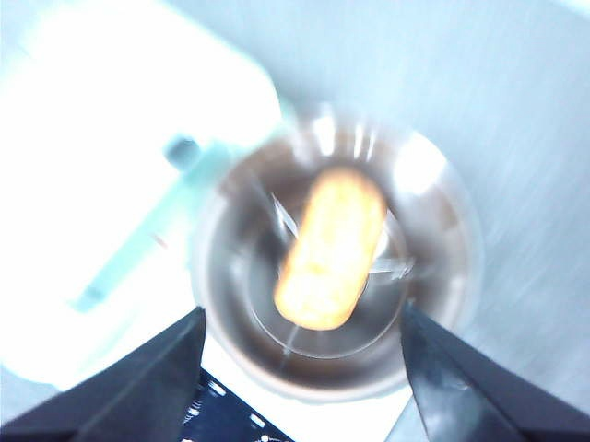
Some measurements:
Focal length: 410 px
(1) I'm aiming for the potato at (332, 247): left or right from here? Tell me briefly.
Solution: Right, no doubt.
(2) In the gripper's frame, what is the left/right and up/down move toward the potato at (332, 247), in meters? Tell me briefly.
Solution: It's 0.016 m right and 0.023 m down.
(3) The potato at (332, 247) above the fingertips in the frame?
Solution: Yes.
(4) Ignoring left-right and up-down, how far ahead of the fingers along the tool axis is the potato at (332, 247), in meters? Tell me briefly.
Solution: Still 0.099 m.
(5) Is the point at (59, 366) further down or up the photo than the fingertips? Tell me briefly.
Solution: In the photo, the point at (59, 366) appears further down.
